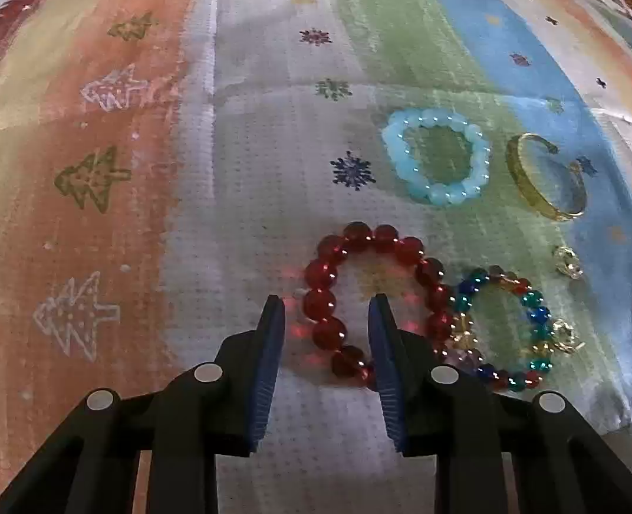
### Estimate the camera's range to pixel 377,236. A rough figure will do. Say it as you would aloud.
Sixteen centimetres.

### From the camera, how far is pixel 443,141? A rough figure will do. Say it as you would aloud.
Nineteen centimetres.

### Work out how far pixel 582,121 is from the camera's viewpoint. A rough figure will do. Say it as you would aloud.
Twenty-three centimetres.

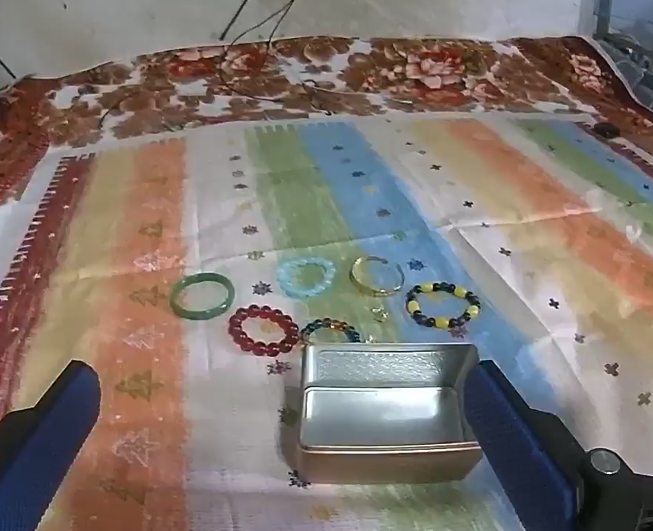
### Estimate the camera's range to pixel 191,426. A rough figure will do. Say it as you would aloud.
Thirty-five centimetres.

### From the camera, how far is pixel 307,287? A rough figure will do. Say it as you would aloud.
Fifty-two centimetres.

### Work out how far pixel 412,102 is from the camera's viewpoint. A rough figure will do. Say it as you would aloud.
One hundred three centimetres.

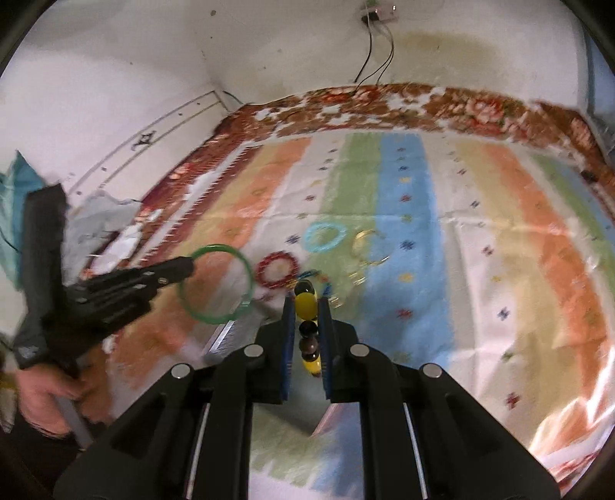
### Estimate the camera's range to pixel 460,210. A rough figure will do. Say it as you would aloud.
Thirty-six centimetres.

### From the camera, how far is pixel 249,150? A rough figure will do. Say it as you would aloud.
Seventy-nine centimetres.

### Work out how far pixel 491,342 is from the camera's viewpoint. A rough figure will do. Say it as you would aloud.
Twenty centimetres.

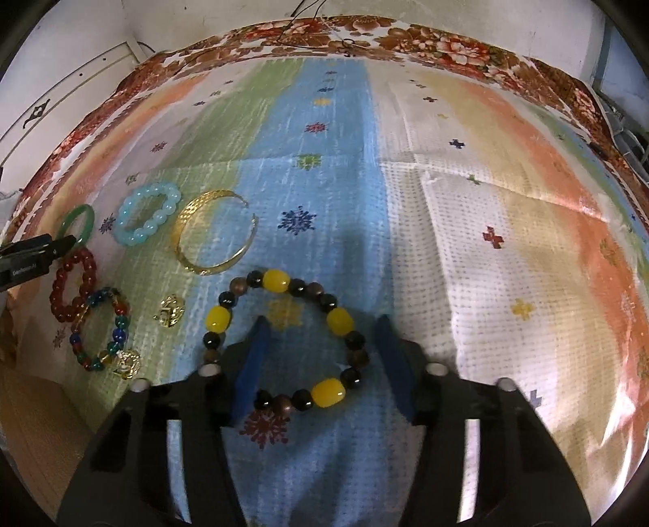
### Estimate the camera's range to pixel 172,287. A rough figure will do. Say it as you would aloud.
Thirteen centimetres.

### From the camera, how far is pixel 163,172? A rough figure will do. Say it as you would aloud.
Twenty centimetres.

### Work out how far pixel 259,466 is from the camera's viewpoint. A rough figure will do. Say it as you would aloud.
Eight centimetres.

